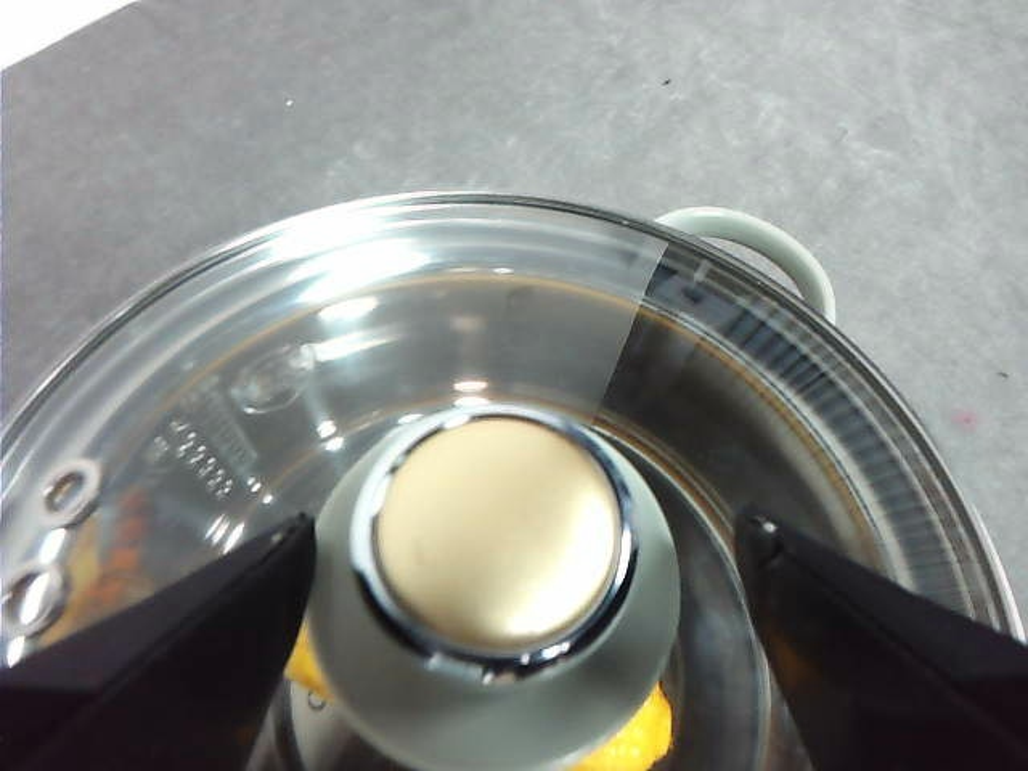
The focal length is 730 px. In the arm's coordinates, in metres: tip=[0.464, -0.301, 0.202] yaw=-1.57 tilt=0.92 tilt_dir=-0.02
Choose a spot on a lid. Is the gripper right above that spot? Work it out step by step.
Lid: at (212, 416)
Going straight down, the gripper lands at: (525, 533)
Error right in the image: about -0.086 m
Error up in the image: about 0.055 m
Image right, in the arm's axes = (cos(yaw), sin(yaw)) = (cos(-1.57), sin(-1.57)) = (0.001, -1.000)
Image up, in the arm's axes = (-sin(yaw), cos(yaw)) = (1.000, 0.001)
Move = error right * image right + error up * image up = -0.086 * (0.001, -1.000) + 0.055 * (1.000, 0.001) = (0.055, 0.086) m
New position = tip + move = (0.464, -0.301) + (0.055, 0.086) = (0.519, -0.215) m
Distance to move = sqrt(0.055^2 + 0.086^2) = 0.102 m
Lined up (within 0.02 m)? 0.102 >= 0.02, so no
